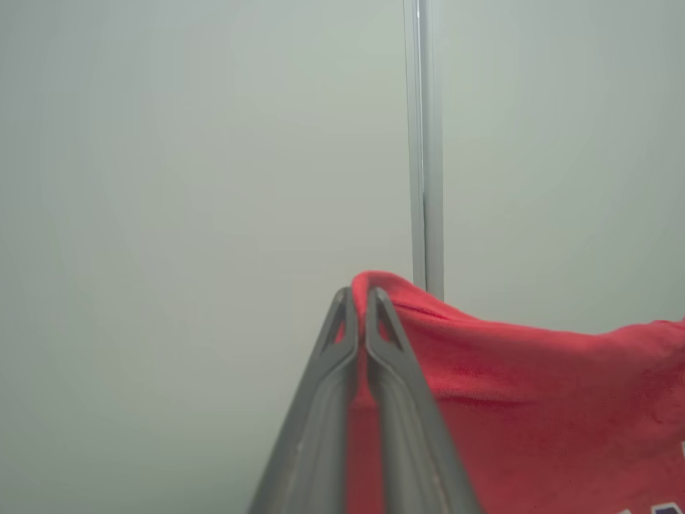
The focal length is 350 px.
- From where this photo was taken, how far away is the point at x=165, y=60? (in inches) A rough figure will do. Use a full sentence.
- The point at x=165, y=60 lies at roughly 21in from the camera.
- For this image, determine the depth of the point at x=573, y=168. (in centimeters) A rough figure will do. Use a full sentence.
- In camera coordinates, the point at x=573, y=168 has a depth of 72cm.
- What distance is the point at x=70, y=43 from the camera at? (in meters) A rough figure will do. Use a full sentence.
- The distance from the camera to the point at x=70, y=43 is 0.50m.
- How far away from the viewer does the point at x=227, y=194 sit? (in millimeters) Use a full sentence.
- The estimated depth of the point at x=227, y=194 from the camera is 594mm.
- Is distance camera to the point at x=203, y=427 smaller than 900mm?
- yes
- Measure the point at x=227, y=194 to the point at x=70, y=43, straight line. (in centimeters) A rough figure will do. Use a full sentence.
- The 3D distance between the point at x=227, y=194 and the point at x=70, y=43 comes to 29cm.
